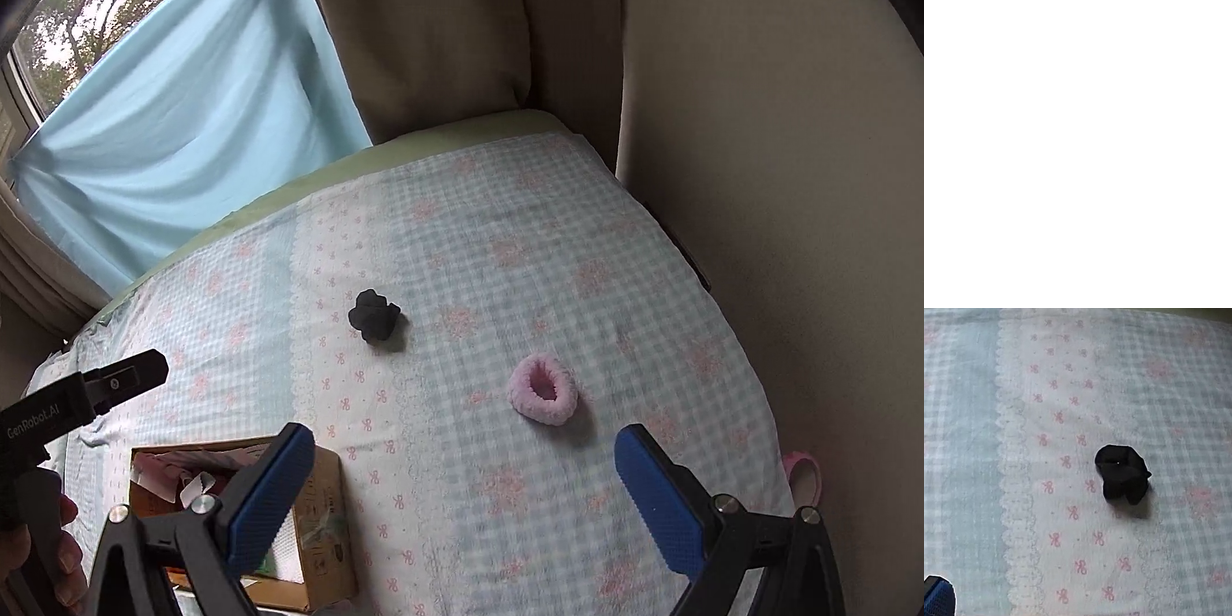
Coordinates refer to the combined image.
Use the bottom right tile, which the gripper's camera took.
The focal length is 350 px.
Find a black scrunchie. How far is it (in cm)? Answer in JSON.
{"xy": [1122, 474], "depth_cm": 36.7}
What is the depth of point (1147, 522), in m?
0.395
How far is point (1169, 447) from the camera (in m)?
0.443
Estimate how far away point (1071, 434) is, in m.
0.422
